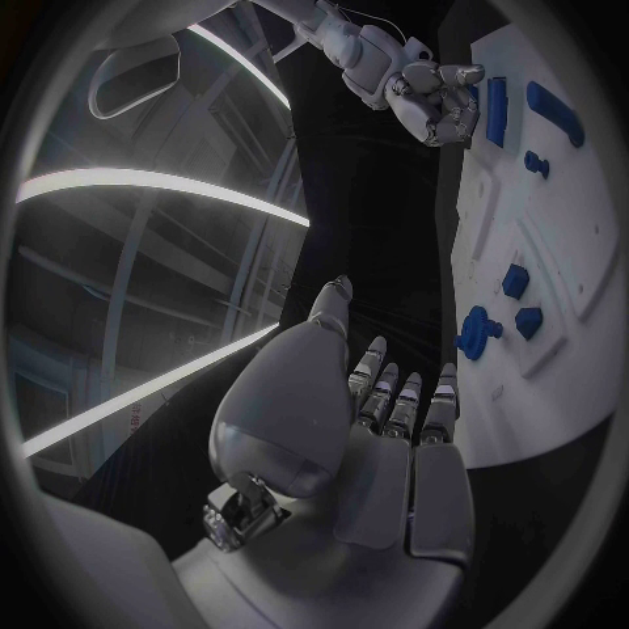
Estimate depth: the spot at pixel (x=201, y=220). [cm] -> 199.0 cm
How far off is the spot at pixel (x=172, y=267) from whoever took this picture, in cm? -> 184.8 cm
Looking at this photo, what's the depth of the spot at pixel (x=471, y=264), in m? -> 0.216 m
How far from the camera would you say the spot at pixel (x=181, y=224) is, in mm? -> 1785 mm
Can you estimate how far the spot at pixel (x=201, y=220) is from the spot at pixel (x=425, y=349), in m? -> 2.727 m
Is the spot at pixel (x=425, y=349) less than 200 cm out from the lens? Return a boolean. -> True
